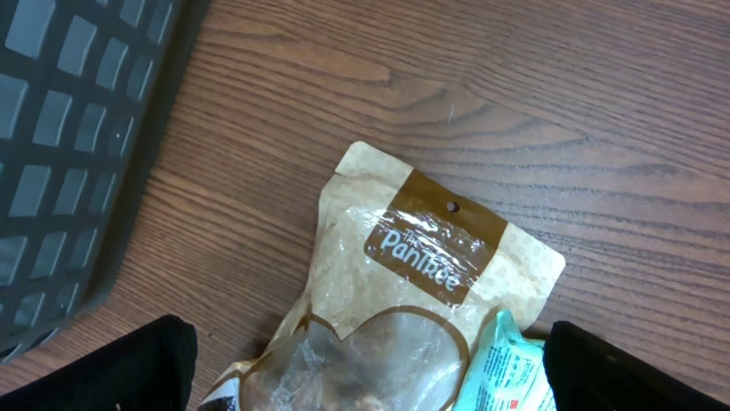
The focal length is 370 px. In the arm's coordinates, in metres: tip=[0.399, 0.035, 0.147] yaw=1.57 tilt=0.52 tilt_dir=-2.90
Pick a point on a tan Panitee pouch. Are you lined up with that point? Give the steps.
Tan Panitee pouch: at (424, 264)
Where the gripper would land: (392, 272)
Error right in the image ≈ 0.019 m
Error up in the image ≈ 0.005 m
Image right, in the arm's axes = (cos(yaw), sin(yaw)) = (cos(1.57), sin(1.57)) = (0.001, 1.000)
Image up, in the arm's axes = (-sin(yaw), cos(yaw)) = (-1.000, 0.001)
Move = error right * image right + error up * image up = 0.019 * (0.001, 1.000) + 0.005 * (-1.000, 0.001) = (-0.005, 0.019) m
New position = tip + move = (0.399, 0.035) + (-0.005, 0.019) = (0.394, 0.054) m
Length of the move = sqrt((-0.005)^2 + 0.019^2) = 0.01965 m
Lined up (within 0.02 m)? 0.01965 < 0.02, so yes
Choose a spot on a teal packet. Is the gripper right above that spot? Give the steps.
Teal packet: at (505, 384)
Where the gripper would land: (392, 272)
Error right in the image ≈ 0.063 m
Error up in the image ≈ -0.059 m
Image right, in the arm's axes = (cos(yaw), sin(yaw)) = (cos(1.57), sin(1.57)) = (0.001, 1.000)
Image up, in the arm's axes = (-sin(yaw), cos(yaw)) = (-1.000, 0.001)
Move = error right * image right + error up * image up = 0.063 * (0.001, 1.000) + (-0.059) * (-1.000, 0.001) = (0.059, 0.063) m
New position = tip + move = (0.399, 0.035) + (0.059, 0.063) = (0.458, 0.098) m
Length of the move = sqrt(0.059^2 + 0.063^2) = 0.086 m
Lined up (within 0.02 m)? 0.086 >= 0.02, so no
